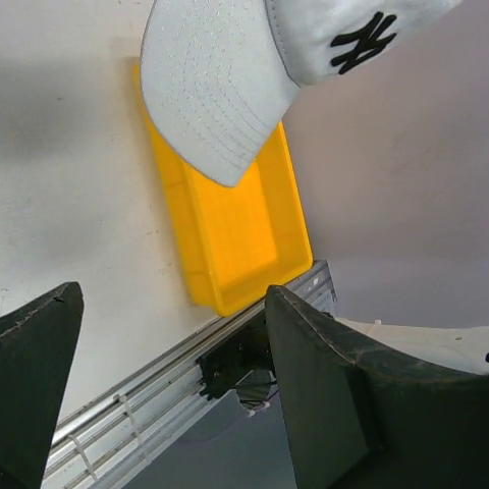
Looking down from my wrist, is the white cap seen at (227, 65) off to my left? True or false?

false

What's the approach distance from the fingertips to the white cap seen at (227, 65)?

13.9 centimeters

